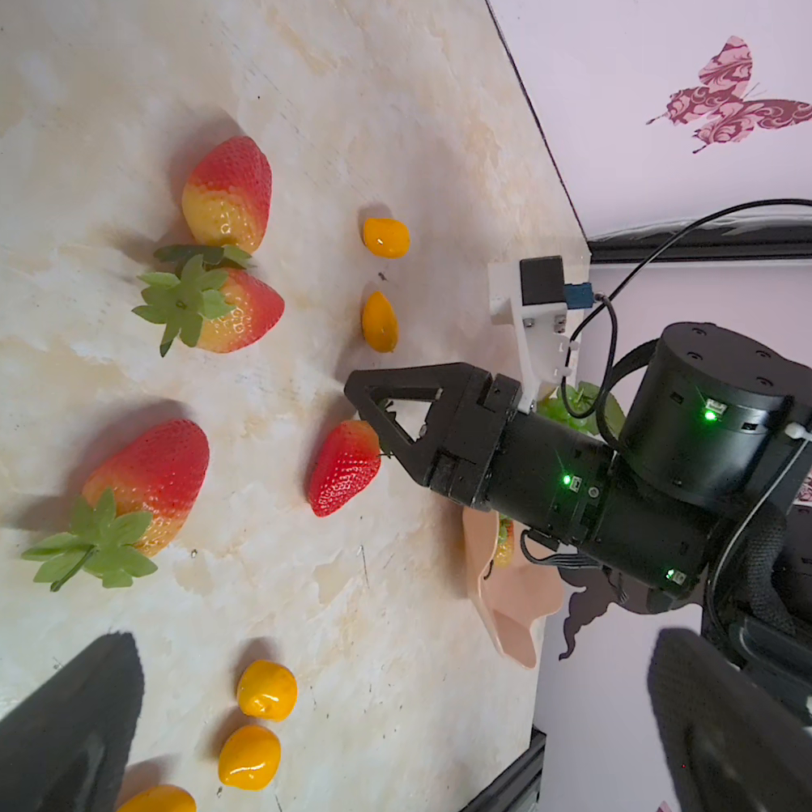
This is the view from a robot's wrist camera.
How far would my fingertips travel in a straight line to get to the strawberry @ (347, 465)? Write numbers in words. twenty-two centimetres
